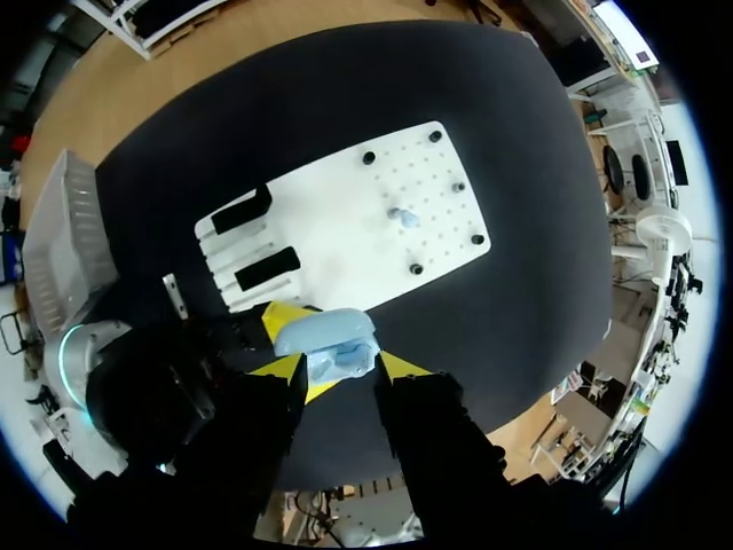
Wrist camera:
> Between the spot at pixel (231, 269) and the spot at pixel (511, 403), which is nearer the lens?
The spot at pixel (231, 269)
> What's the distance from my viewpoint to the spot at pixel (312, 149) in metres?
Approx. 0.226 meters
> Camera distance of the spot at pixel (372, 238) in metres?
Approx. 0.238 meters
